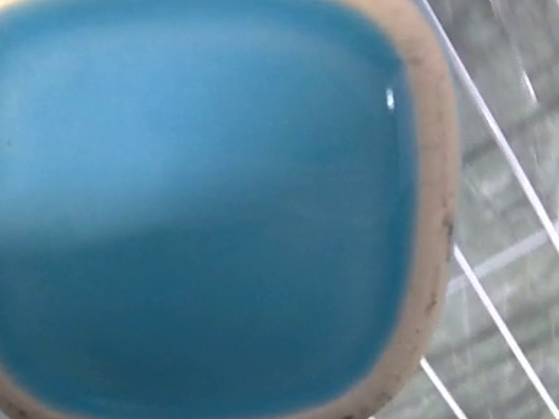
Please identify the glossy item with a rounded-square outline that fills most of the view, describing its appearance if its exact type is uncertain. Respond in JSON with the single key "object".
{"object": "glazed ceramic piece, blue with an unglazed tan rim, possibly the underside of a dish or mug"}
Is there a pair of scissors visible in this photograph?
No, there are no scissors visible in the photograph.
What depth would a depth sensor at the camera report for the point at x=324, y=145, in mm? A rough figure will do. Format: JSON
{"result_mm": 51}
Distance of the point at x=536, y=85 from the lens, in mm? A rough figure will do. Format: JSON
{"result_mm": 198}
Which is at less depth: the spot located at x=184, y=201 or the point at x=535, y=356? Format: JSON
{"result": "spot located at x=184, y=201"}
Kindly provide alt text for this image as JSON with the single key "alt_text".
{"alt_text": "Blurry close-up of a glossy blue ceramic surface with a tan, rounded-square rim, beside a grey surface crossed by pale lines."}
